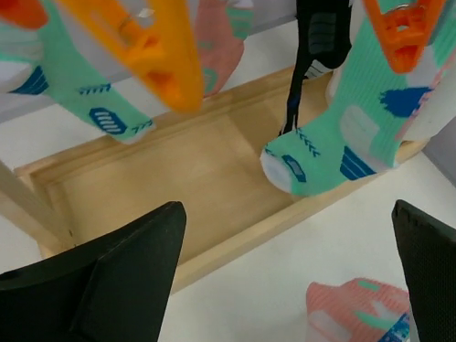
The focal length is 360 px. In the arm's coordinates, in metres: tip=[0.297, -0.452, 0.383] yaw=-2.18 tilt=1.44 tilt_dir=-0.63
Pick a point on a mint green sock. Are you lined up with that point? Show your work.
Mint green sock: at (352, 143)
Going straight down, the gripper lands at: (241, 331)
Offset right in the picture ≈ 0.091 m
Offset up in the picture ≈ 0.150 m
Picture right, in the arm's axes = (cos(yaw), sin(yaw)) = (cos(-2.18), sin(-2.18)) = (-0.572, -0.820)
Picture up, in the arm's axes = (-sin(yaw), cos(yaw)) = (0.820, -0.572)
Move = offset right × picture right + offset up × picture up = 0.091 × (-0.572, -0.820) + 0.150 × (0.820, -0.572) = (0.071, -0.160) m
Goal = tip + move = (0.297, -0.452) + (0.071, -0.160) = (0.368, -0.612) m
Distance to move = √(0.071² + (-0.160)²) = 0.175 m
Lined up (within 0.02 m)? 0.175 ≥ 0.02, so no
